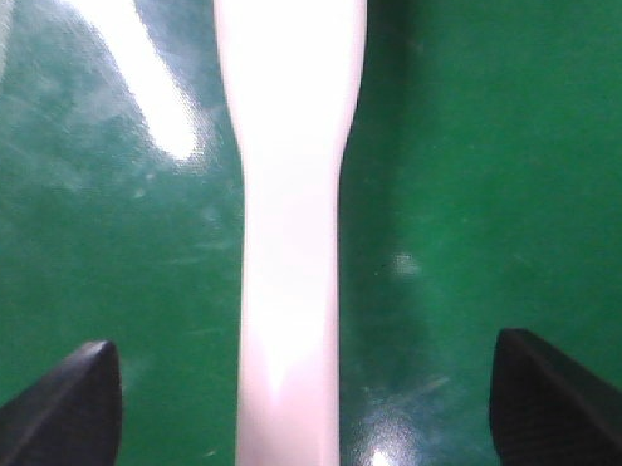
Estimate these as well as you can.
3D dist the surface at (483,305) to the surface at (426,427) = 4.9 centimeters
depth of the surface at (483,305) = 21.7 centimeters
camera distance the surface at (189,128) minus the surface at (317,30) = 5.9 centimeters
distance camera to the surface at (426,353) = 22.2 centimeters
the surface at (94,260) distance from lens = 22.0 centimeters
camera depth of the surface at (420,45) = 20.4 centimeters
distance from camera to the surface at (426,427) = 22.6 centimeters
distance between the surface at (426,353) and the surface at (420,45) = 10.6 centimeters
